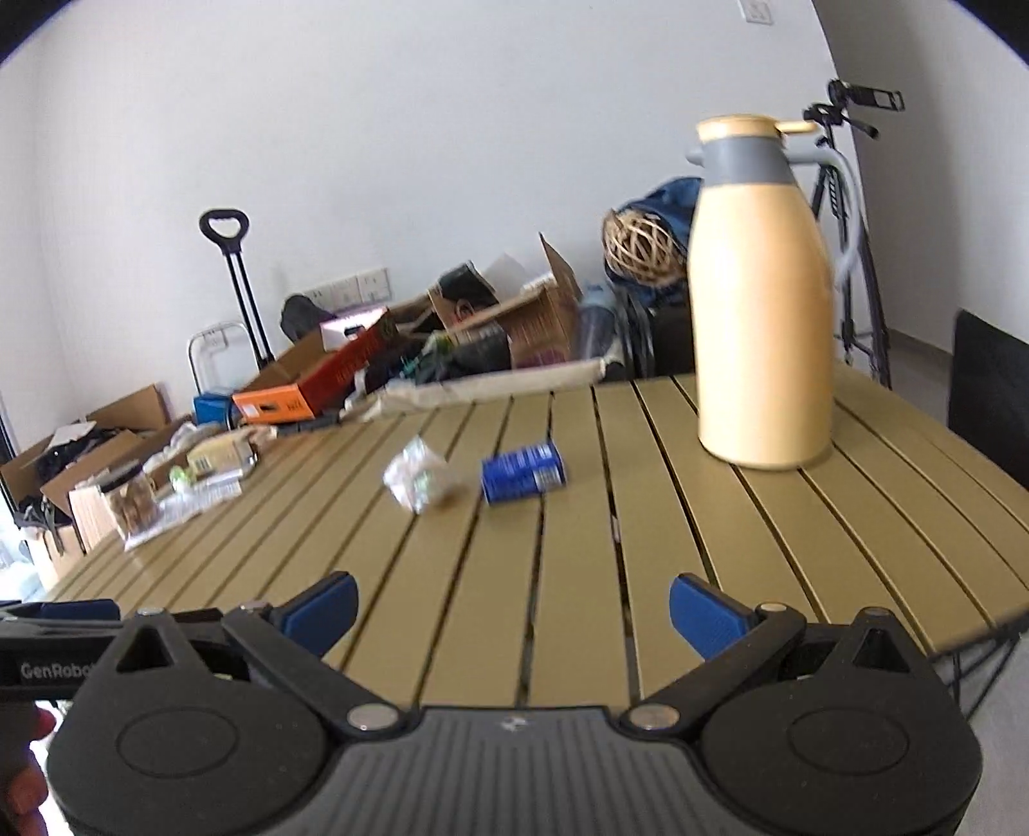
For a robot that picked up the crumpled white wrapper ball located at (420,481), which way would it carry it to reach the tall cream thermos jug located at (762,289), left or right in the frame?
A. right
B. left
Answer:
A
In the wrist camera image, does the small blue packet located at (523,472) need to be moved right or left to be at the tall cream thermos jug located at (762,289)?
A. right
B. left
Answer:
A
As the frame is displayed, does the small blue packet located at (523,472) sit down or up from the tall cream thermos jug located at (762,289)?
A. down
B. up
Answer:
A
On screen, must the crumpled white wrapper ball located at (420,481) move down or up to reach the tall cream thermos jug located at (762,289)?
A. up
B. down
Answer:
A
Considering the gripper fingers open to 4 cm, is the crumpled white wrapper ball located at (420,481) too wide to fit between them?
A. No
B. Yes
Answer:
B
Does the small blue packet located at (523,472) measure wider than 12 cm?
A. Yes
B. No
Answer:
B
